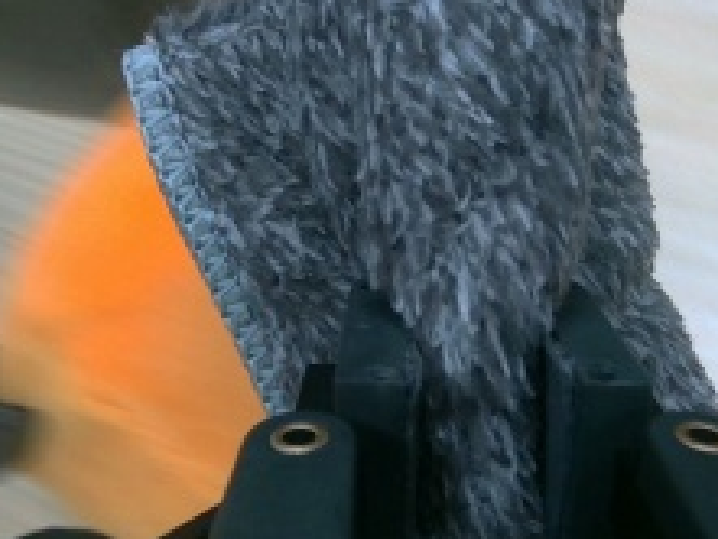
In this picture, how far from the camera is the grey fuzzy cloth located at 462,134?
Approximately 3.2in.
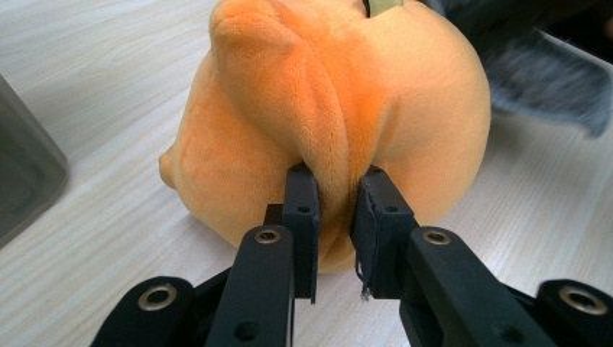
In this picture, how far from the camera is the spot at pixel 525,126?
Approximately 9.3in.
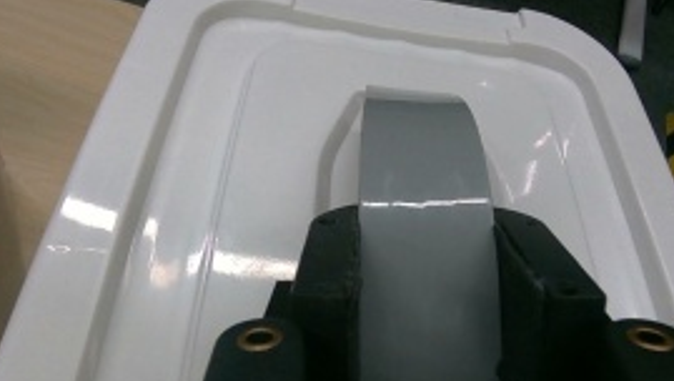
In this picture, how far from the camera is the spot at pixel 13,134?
Approximately 13.4in.
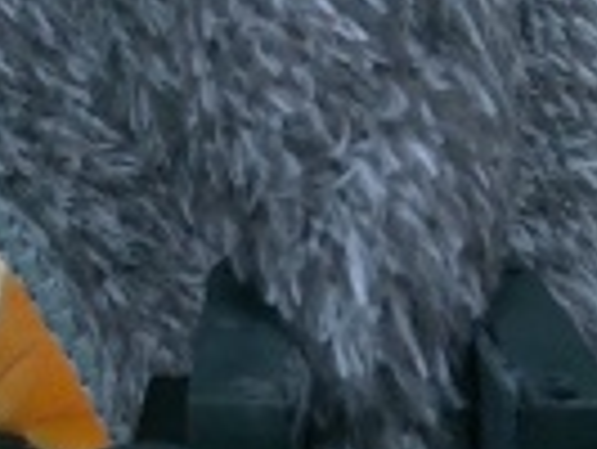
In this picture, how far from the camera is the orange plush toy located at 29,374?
Approximately 5.2in.
